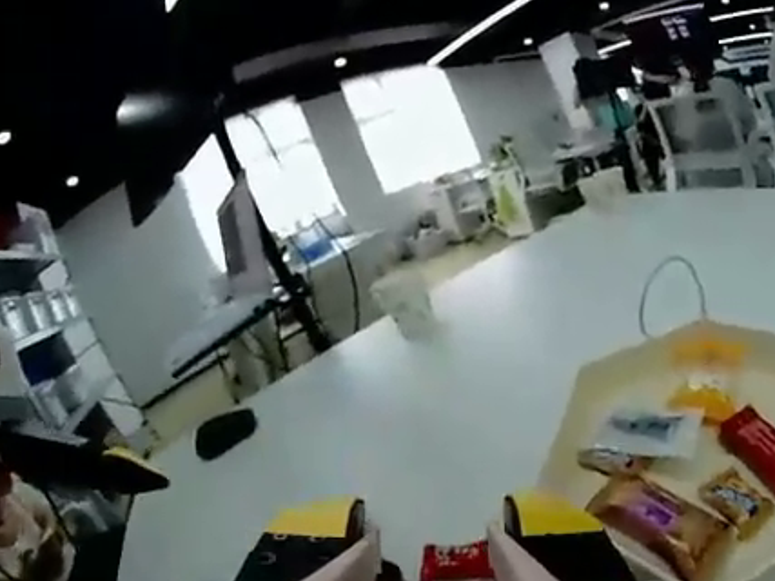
Input: How broad is the paper cup seen at (402, 296)?
Output: ~6.5 cm
Input: What's the end-to-end length of the paper cup seen at (402, 296)?
Output: ~9.4 cm
Input: What's the range from the camera to the paper cup seen at (402, 296)?
Output: ~52.6 cm
